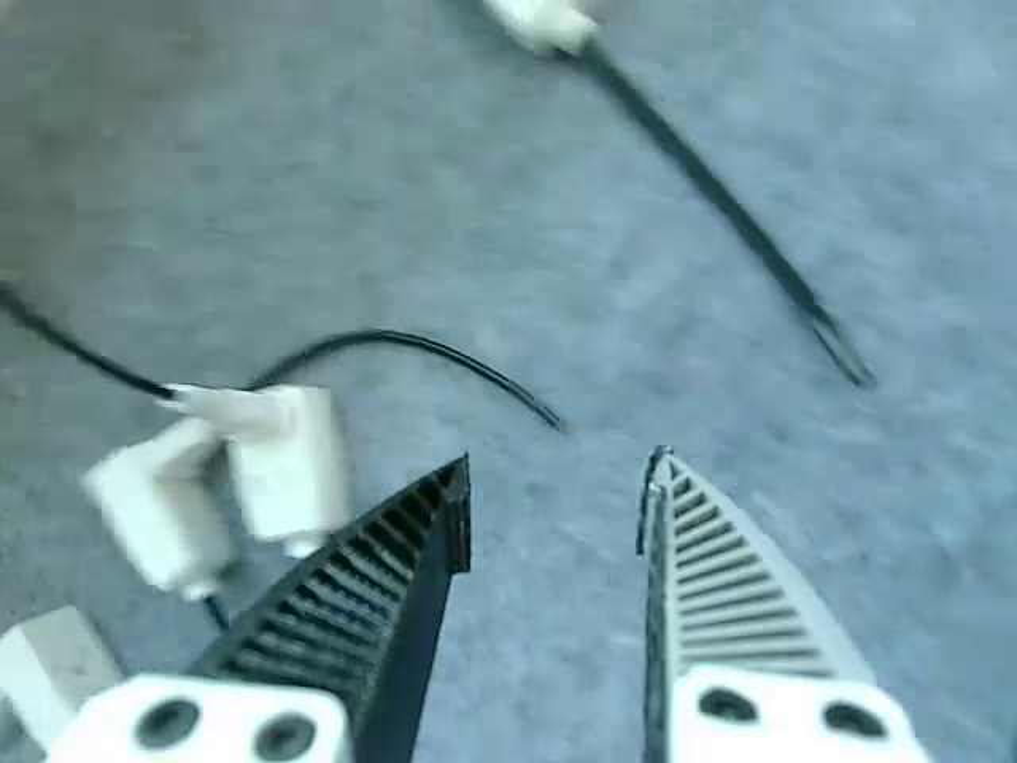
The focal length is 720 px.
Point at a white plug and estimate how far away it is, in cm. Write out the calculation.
Location: (150, 493)
Edges: (142, 442), (212, 592)
Apparent size = √((212 − 142)² + (592 − 442)²) = 166 px
True size ≈ 5.8 cm
Depth = focal length × true size ÷ apparent size = 720 × 5.8 ÷ 166 = 25.2 cm
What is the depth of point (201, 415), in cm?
21.1
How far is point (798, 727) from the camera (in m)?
0.071
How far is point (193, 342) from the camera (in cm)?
27.3
